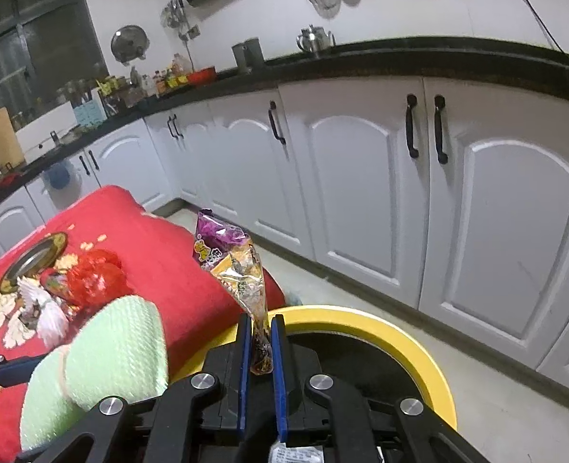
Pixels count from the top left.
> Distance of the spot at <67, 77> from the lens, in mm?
1525
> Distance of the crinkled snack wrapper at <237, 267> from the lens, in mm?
132
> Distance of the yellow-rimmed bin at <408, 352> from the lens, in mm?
235
